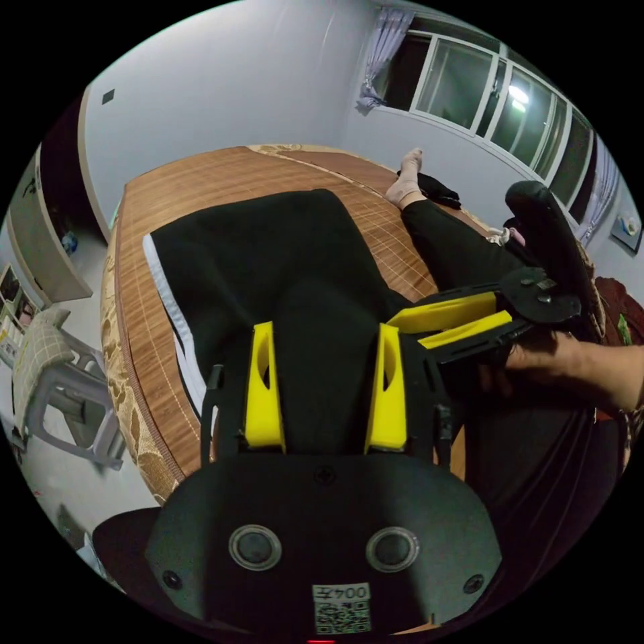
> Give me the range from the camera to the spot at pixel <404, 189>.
about 57.0 cm
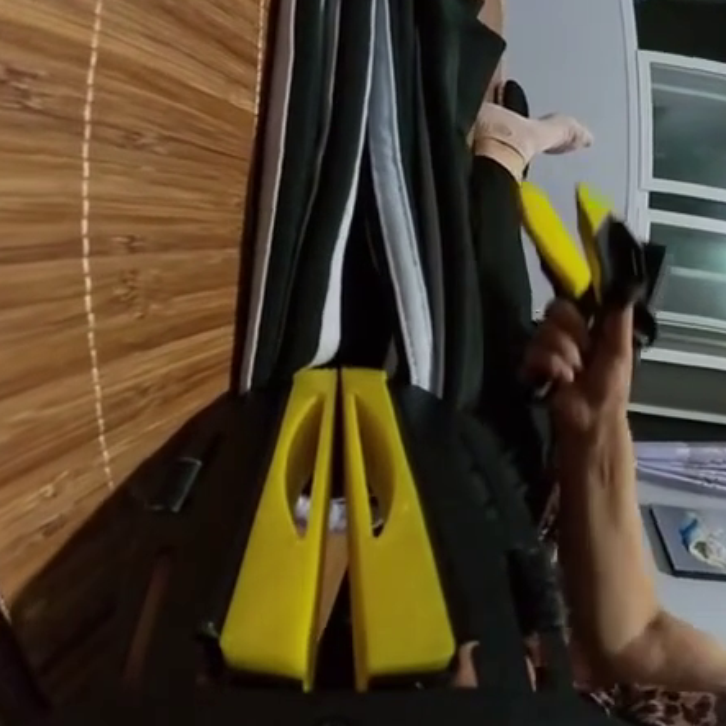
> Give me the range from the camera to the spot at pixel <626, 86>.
about 214.8 cm
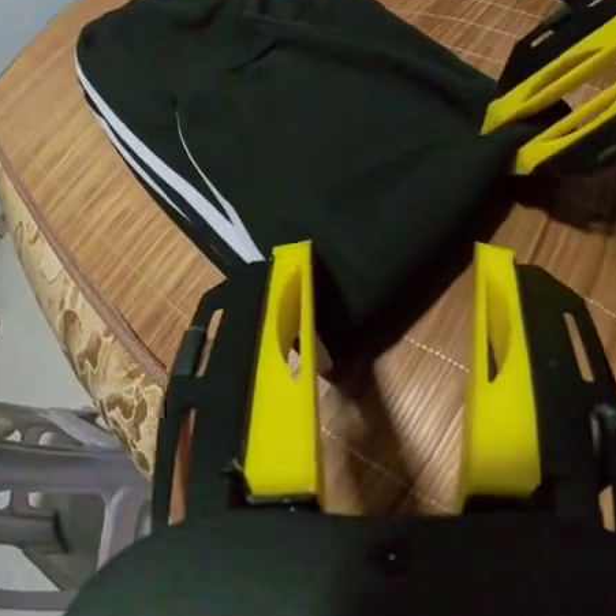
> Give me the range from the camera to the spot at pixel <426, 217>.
about 23.4 cm
